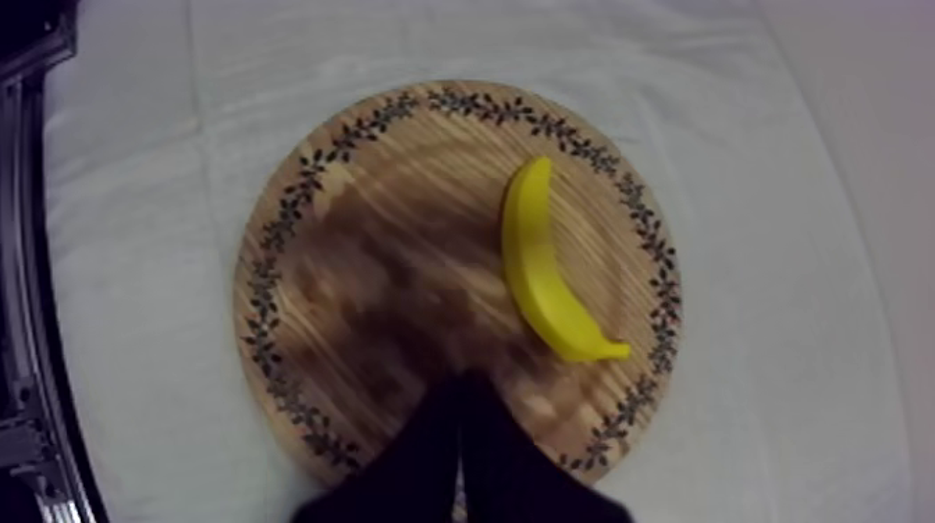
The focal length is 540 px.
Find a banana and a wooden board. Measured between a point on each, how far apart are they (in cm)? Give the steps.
Banana: at (539, 271), depth ≈ 33.3 cm
Wooden board: at (377, 181), depth ≈ 35.5 cm
Difference in the image plane ≈ 12.1 cm
Depth difference = 35.5 - 33.3 = 2.2 cm
Distance = √(difference in the image plane² + depth difference²) = √(12.1² + 2.2²) = 12.3 cm
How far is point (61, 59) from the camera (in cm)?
32.0
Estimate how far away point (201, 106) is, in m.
0.341
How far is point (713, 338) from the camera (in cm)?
38.1
